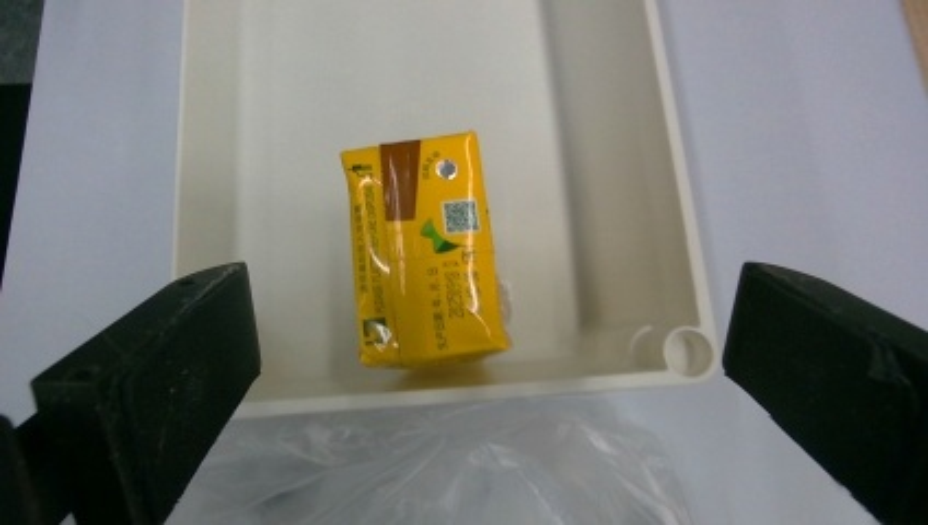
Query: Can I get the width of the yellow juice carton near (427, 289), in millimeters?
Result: 38
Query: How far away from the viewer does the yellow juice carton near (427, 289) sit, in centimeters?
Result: 12.5
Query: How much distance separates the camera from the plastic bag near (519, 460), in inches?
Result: 7.6
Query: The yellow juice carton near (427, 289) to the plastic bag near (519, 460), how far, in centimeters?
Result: 10.5
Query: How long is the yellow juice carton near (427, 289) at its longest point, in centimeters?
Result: 6.2
